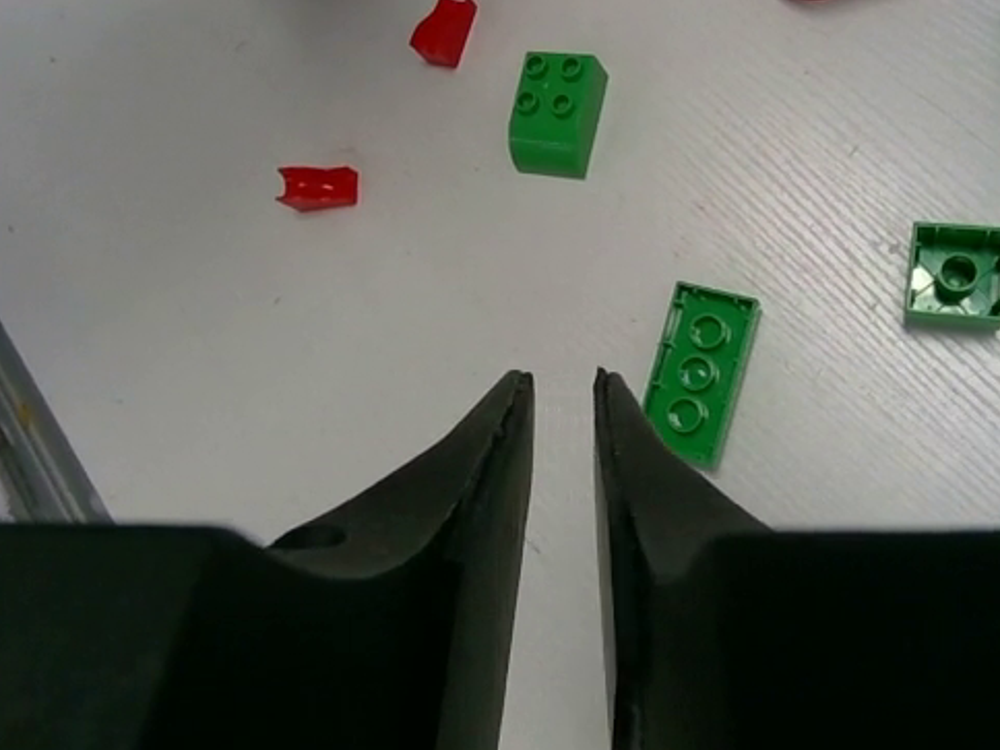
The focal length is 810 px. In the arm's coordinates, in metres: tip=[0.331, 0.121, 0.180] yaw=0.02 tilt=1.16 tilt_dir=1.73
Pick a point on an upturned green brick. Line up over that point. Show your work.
Upturned green brick: at (701, 372)
Where the gripper would land: (711, 449)
Gap right in the picture: about -0.003 m
Gap up in the picture: about 0.029 m
Picture right, in the arm's axes = (cos(yaw), sin(yaw)) = (cos(0.02), sin(0.02)) = (1.000, 0.020)
Picture up, in the arm's axes = (-sin(yaw), cos(yaw)) = (-0.020, 1.000)
Move = gap right * picture right + gap up * picture up = -0.003 * (1.000, 0.020) + 0.029 * (-0.020, 1.000) = (-0.004, 0.029) m
New position = tip + move = (0.331, 0.121) + (-0.004, 0.029) = (0.327, 0.150) m
Length of the move = sqrt((-0.004)^2 + 0.029^2) = 0.029 m
Lined up to begin with (within 0.02 m)? 0.029 >= 0.02, so no
